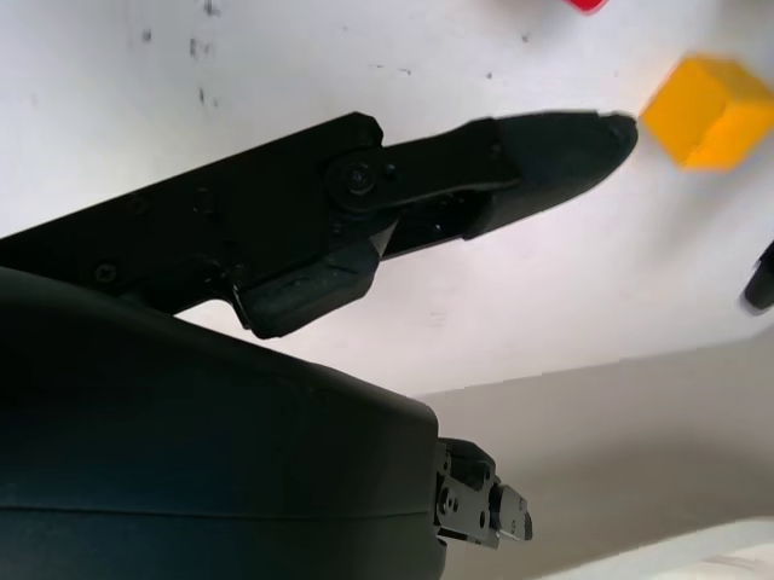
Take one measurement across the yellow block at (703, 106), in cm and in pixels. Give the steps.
Actual size ≈ 6.8 cm
Edges: (671, 74), (749, 152)
Apparent size = sqrt((749 - 671)^2 + (152 - 74)^2) = 110 px
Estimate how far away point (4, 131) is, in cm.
22.7
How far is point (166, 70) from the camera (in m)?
0.221
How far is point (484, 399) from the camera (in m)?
0.695
